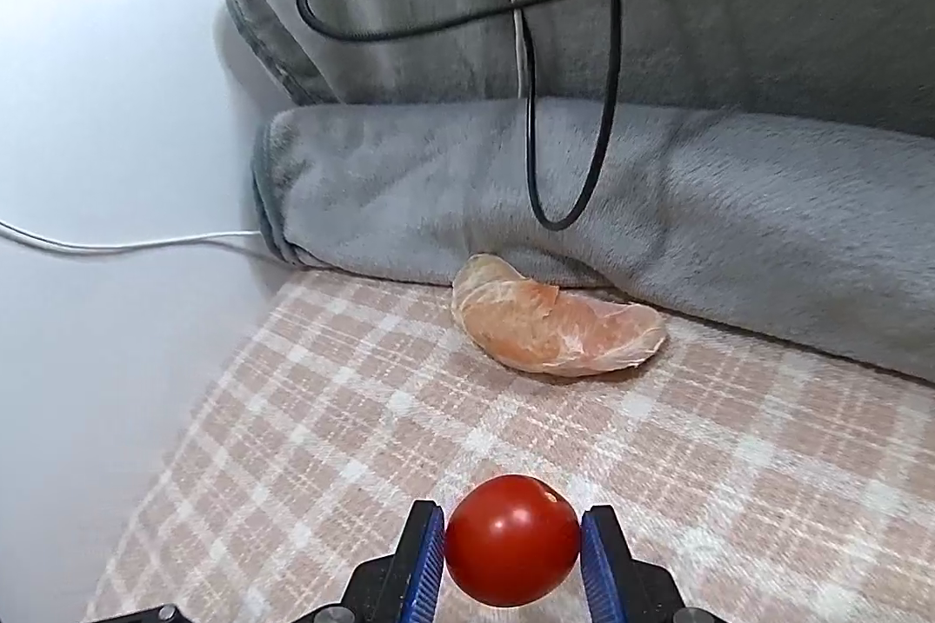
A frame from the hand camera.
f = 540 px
[INFO] the larger red tomato grasp width: 31 mm
[INFO] farthest of the peeled orange segment near (534,327) and the grey blanket near (809,5): The peeled orange segment
